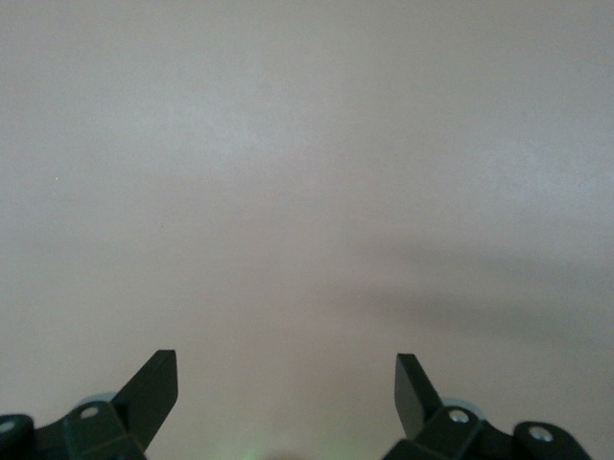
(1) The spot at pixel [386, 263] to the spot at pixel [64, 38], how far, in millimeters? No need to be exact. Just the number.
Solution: 642
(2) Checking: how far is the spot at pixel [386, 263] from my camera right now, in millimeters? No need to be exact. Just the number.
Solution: 621
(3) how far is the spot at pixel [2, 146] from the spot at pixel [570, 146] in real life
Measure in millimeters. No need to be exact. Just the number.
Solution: 937
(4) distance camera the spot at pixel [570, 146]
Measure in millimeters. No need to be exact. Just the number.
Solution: 583
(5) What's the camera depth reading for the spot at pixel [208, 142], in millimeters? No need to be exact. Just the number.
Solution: 611
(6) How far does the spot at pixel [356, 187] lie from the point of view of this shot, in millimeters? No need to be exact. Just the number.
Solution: 608
